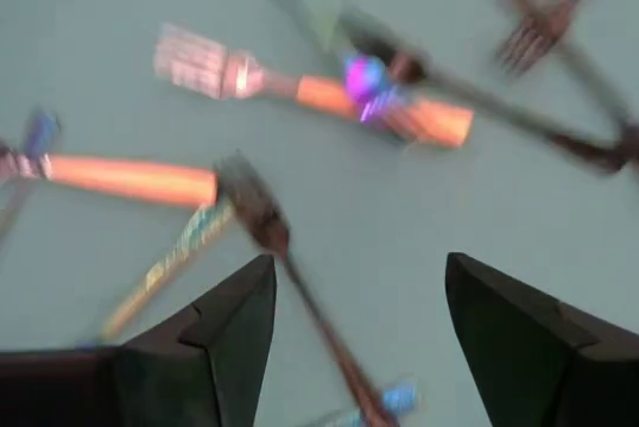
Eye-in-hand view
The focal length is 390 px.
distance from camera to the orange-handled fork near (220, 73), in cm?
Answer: It's about 25.4 centimetres away.
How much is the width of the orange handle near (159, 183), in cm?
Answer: Around 2.3 centimetres, I'd say.
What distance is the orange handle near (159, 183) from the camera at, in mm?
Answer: It's 245 millimetres away.
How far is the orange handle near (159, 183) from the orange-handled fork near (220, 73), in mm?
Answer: 82 millimetres
